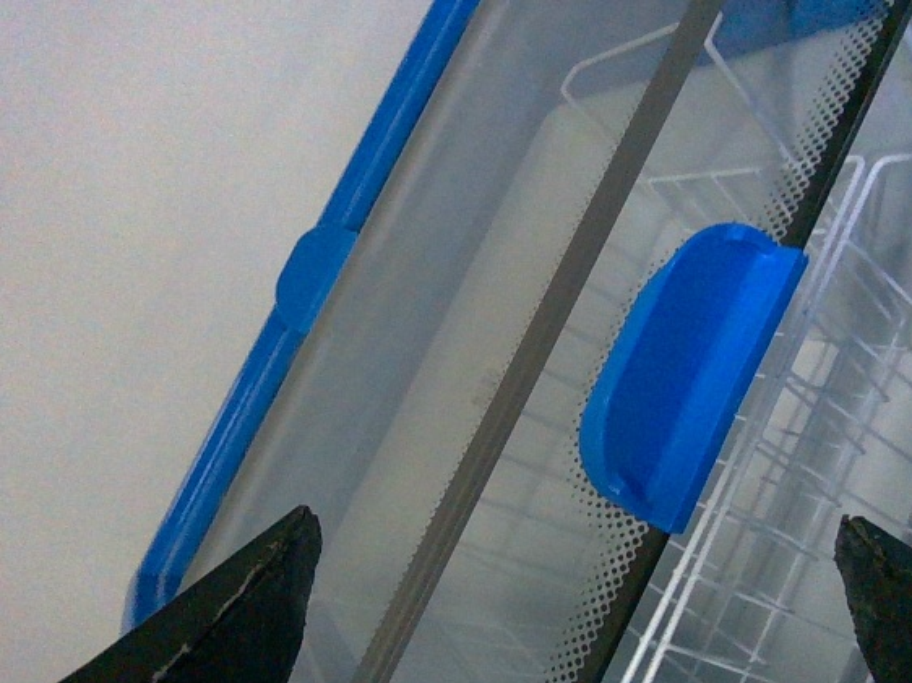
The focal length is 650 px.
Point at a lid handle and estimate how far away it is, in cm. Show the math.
Location: (690, 375)
Edges: (617, 504), (746, 226)
Size in pixels = sqrt((746 - 617)^2 + (504 - 226)^2) = 306 px
Actual size ≈ 8.0 cm
Depth = focal length * actual size / size in pixels = 650 * 8.0 / 306 = 17.0 cm
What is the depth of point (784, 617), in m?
0.443
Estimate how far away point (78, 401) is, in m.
0.455
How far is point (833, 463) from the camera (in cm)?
47.8
